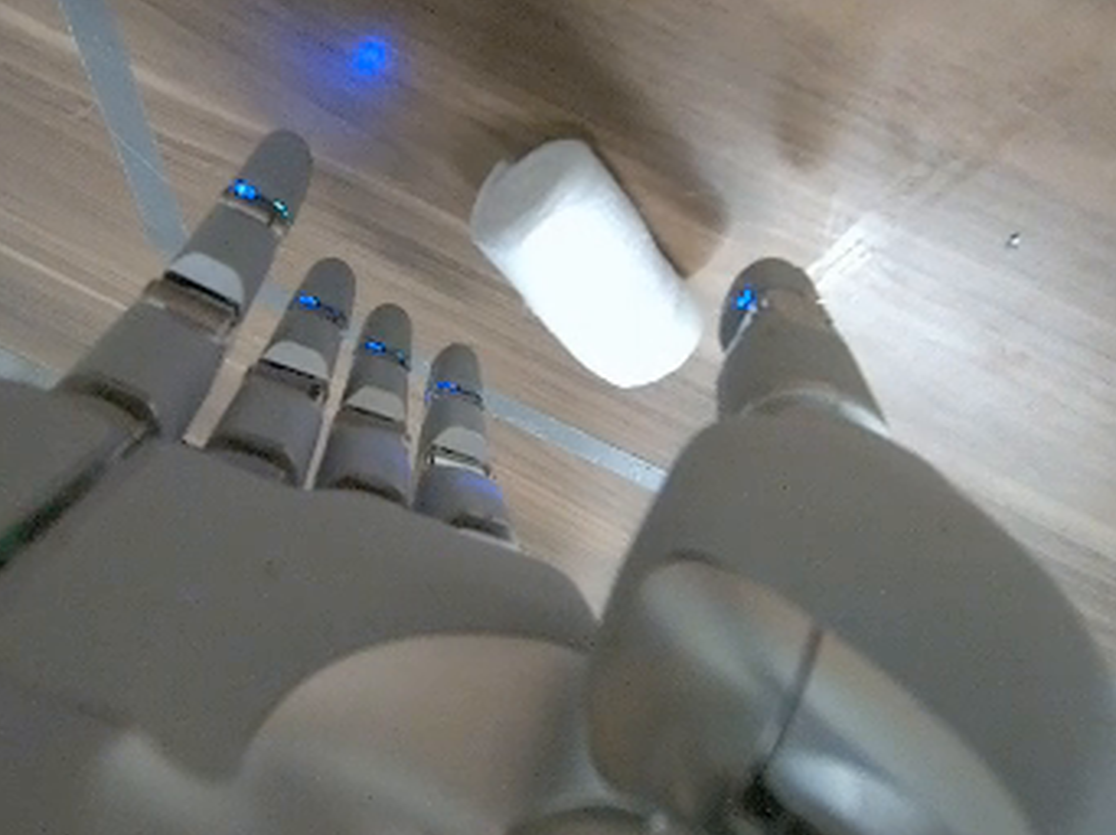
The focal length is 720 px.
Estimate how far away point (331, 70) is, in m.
0.184
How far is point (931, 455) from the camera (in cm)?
20.3
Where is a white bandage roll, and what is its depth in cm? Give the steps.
Pixel: (589, 265)
Edge pixels: (507, 160), (672, 372)
Size in the image = √((672 − 507)² + (372 − 160)²) = 269 px
True size ≈ 6.1 cm
Depth = focal length × true size ÷ size in the image = 720 × 6.1 ÷ 269 = 16.3 cm
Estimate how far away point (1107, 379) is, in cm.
16.1
